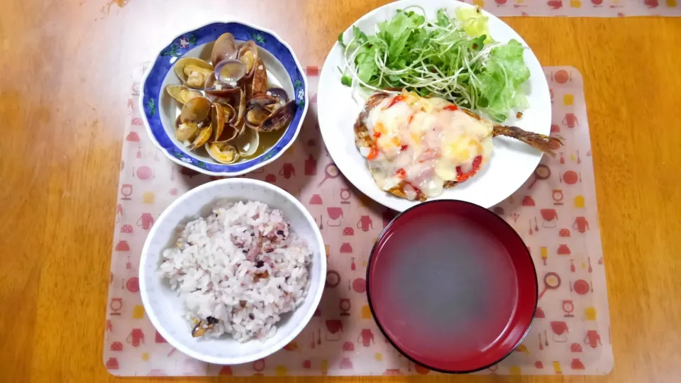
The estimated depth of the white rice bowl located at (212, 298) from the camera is 39.3 cm.
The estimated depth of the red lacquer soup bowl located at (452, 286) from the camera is 38.4 cm.
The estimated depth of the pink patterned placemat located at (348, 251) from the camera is 46.6 cm.
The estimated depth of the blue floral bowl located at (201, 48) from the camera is 45.8 cm.
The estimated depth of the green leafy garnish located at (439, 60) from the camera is 48.5 cm.
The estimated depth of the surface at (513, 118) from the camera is 48.1 cm.
